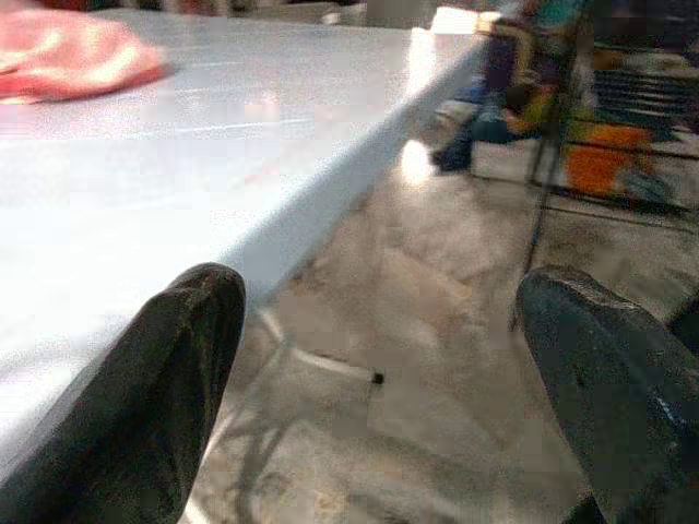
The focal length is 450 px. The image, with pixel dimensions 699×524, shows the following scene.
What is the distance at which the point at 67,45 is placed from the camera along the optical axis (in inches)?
12.21

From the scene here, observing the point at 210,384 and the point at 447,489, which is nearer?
the point at 210,384

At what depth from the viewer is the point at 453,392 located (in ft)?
3.295

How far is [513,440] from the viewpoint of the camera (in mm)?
922

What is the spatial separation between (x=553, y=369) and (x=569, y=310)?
0.047 feet

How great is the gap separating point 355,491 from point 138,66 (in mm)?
782

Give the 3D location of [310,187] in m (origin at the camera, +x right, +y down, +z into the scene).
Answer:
(-0.021, -0.035, 0.213)

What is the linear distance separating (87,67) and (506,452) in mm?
933

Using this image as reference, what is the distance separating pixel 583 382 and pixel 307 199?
157 mm

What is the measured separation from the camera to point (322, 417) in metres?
0.940

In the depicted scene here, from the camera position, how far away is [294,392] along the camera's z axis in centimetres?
98.4

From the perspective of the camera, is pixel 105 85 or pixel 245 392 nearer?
pixel 105 85

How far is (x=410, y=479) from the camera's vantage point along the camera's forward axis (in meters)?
0.854

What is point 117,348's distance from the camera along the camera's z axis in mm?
64

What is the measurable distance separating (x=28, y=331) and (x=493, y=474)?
916 millimetres

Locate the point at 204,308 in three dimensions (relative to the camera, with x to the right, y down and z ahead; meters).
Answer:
(-0.026, 0.008, 0.076)

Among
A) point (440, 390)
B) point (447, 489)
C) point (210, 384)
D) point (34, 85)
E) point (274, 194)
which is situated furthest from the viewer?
point (440, 390)

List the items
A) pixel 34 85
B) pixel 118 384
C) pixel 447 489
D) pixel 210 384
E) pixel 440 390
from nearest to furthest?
pixel 118 384, pixel 210 384, pixel 34 85, pixel 447 489, pixel 440 390

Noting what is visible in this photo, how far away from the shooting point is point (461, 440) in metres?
0.916

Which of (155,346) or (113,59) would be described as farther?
(113,59)

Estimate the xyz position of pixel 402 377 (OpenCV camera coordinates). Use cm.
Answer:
(11.2, 27.0, 103.0)

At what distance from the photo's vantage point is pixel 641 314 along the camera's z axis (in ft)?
0.239

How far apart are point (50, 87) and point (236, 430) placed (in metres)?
0.767
